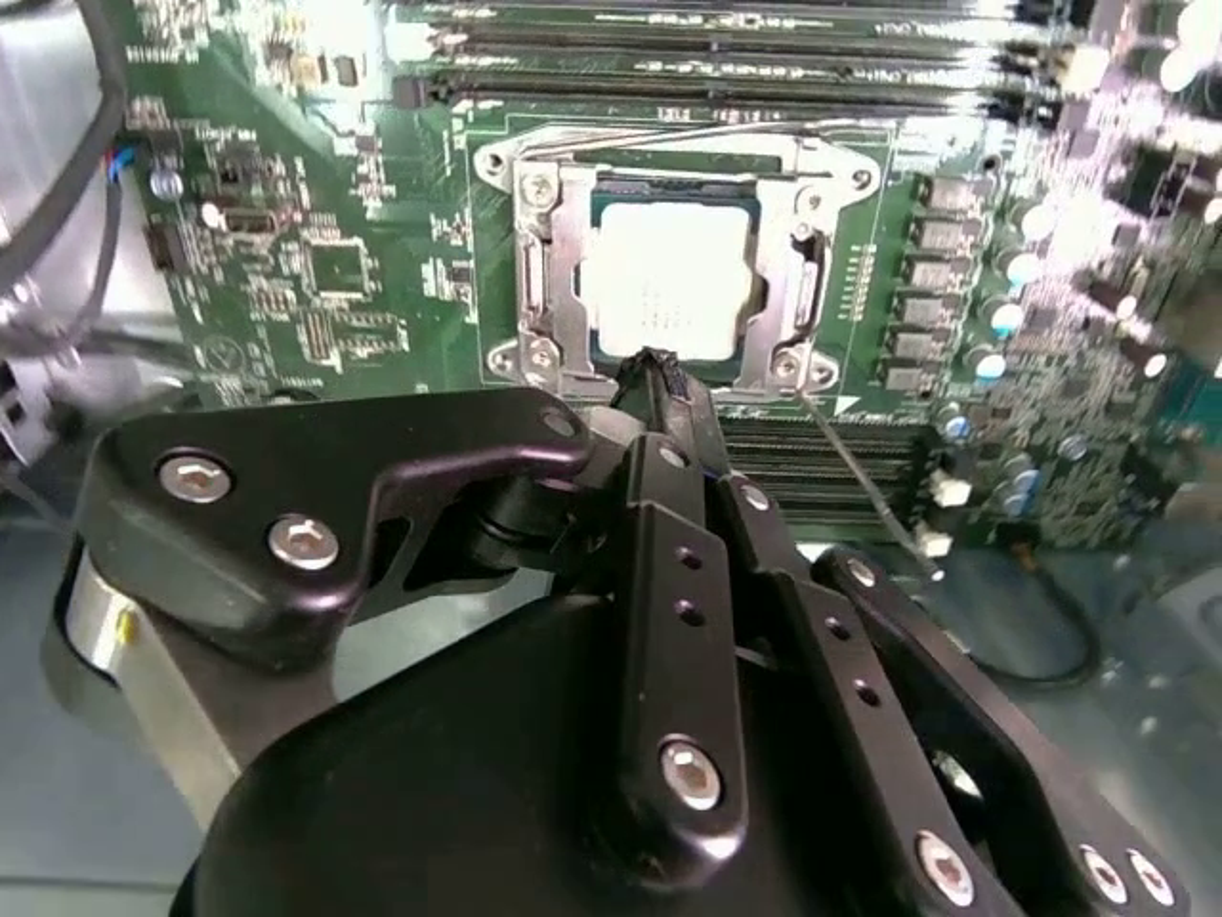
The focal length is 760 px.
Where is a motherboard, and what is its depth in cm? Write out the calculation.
Location: (923, 220)
Endpoints: (165, 277), (1207, 277)
Apparent span = 1207 - 165 = 1042 px
True span ≈ 28.8 cm
Distance = focal length × true span / apparent span = 760 × 28.8 / 1042 = 21.0 cm
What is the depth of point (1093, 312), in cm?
21.2
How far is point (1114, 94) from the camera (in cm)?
18.1
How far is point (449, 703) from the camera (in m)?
0.069
